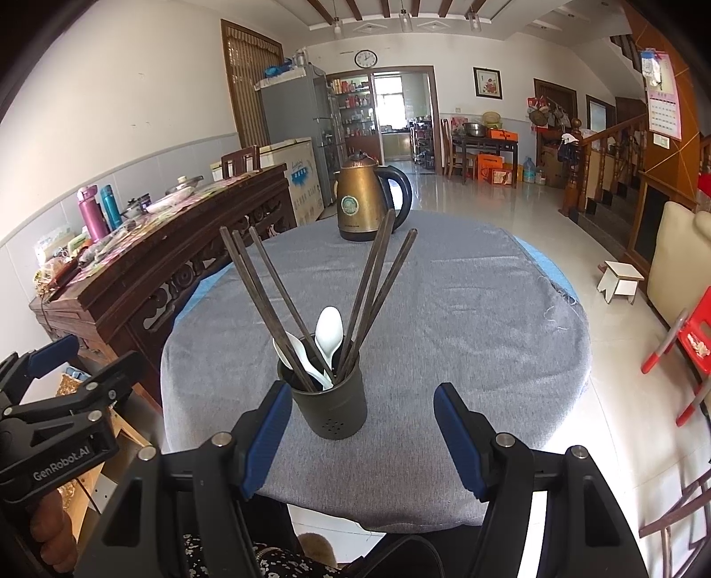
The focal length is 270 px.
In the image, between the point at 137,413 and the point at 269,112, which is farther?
the point at 269,112

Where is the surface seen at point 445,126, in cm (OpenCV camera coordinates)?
(138.9, -305.7, 353.7)

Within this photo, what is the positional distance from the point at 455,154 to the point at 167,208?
4431 mm

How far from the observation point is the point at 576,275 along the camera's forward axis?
149.9 centimetres

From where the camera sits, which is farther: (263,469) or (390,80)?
(390,80)

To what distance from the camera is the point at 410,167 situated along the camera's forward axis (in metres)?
4.454

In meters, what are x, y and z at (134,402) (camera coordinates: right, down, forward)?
(-1.260, 0.498, 1.074)

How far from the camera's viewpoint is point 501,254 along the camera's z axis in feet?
1.891

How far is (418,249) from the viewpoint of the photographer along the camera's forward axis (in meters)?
0.631

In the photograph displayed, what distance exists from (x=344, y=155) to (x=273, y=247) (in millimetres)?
3627

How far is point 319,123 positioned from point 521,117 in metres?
3.555

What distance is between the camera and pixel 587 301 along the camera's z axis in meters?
1.274

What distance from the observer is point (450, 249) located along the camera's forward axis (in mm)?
615

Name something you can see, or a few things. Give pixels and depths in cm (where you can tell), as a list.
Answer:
- dark cylindrical utensil holder (331, 409): 24.8 cm
- red chair (685, 338)
- white stool (622, 280)
- grey cloth (467, 311): 43.7 cm

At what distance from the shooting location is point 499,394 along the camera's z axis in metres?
0.306

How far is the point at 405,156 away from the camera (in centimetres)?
453.1

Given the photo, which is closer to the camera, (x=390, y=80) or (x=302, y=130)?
(x=302, y=130)

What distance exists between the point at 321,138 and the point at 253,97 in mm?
980
